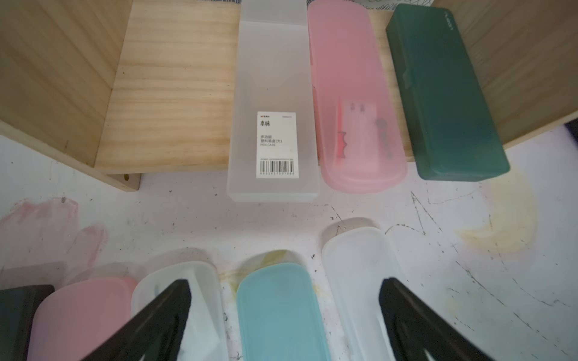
Input: Need the left-right offset of the dark green case at (x=456, y=144) wrt the fingertips.
Output: right: 15.4 cm
Input: Need the left-right offset of the labelled frosted case at (x=274, y=172) wrt the fingertips.
Output: left: 0.9 cm
Input: Need the left-right offset of the pink case at (x=360, y=147) wrt the fingertips.
Output: right: 6.5 cm
Input: gripper cam: up or down to line up with the pink case at (x=360, y=147)?
Output: up
Input: By how much should the gripper move forward to bring its tips level with the labelled frosted case at (x=274, y=172)?
Output: 7.6 cm
